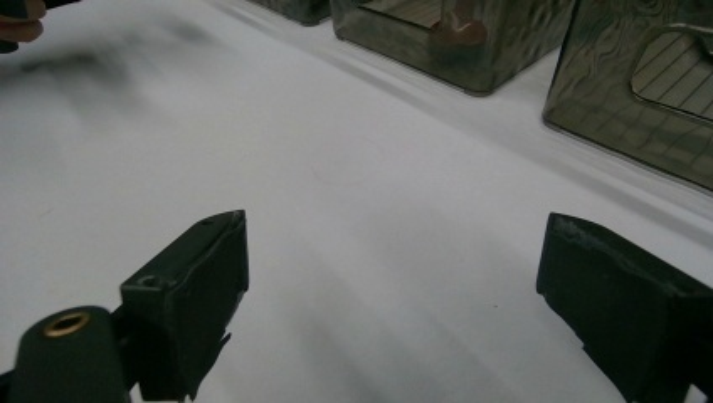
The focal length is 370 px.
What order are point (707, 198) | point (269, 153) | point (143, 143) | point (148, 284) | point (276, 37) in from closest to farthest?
point (148, 284) → point (707, 198) → point (269, 153) → point (143, 143) → point (276, 37)

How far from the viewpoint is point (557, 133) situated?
192 mm

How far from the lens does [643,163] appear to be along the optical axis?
0.17 m

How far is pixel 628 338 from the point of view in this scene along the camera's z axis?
0.07m

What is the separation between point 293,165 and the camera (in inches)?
7.83

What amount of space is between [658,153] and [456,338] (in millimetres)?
126

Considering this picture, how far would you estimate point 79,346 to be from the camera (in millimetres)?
52

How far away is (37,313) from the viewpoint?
15.2 cm

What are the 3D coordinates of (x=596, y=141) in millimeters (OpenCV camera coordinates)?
(120, -30, 182)

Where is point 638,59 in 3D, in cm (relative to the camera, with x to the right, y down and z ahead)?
(11.7, -5.9, 15.0)

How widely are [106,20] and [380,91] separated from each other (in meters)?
0.34

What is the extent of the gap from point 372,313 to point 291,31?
0.27 m

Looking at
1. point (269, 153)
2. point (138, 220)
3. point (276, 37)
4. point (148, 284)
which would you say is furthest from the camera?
point (276, 37)

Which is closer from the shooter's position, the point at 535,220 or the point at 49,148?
the point at 535,220

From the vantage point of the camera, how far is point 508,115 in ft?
0.68

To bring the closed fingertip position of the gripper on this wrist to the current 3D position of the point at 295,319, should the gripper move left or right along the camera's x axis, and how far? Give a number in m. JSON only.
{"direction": "left", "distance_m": 0.032}

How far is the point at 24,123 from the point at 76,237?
0.489 feet

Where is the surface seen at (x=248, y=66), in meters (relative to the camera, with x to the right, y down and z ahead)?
(-0.085, -0.106, 0.286)

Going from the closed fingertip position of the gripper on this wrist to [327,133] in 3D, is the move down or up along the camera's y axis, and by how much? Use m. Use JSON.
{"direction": "up", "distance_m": 0.047}

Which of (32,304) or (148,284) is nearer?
(148,284)

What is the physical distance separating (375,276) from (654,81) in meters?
0.20

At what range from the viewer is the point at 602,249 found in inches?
2.91

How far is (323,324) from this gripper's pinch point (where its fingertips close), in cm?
5.0

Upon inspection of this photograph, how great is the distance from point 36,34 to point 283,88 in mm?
217

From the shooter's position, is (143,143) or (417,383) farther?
(143,143)

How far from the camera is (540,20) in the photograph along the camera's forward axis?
0.22 m

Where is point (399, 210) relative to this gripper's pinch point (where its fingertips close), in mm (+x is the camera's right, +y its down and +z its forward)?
(11, -2, 56)
